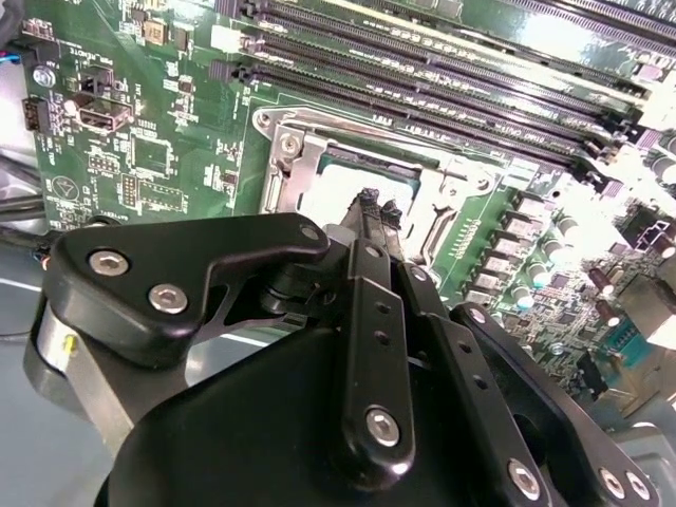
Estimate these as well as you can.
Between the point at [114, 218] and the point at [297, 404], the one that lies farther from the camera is the point at [114, 218].
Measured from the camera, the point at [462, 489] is seven centimetres away.
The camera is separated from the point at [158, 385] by seven centimetres.
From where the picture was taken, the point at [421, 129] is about sixteen centimetres away.
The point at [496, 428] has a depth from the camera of seven centimetres.
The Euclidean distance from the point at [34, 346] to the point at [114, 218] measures fourteen centimetres.
